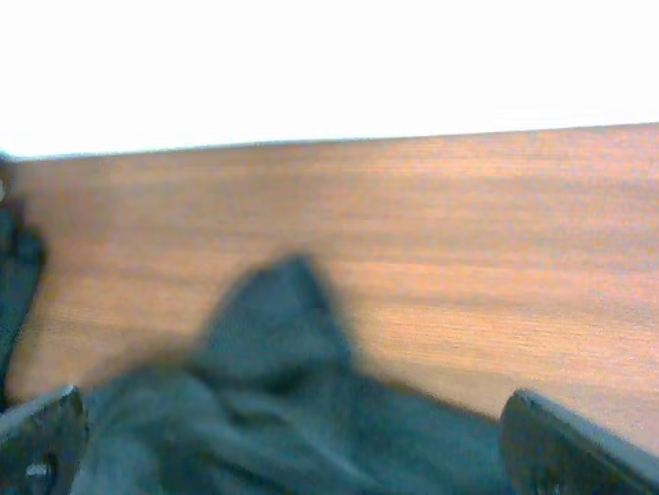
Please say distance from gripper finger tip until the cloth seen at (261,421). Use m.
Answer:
approximately 0.201 meters
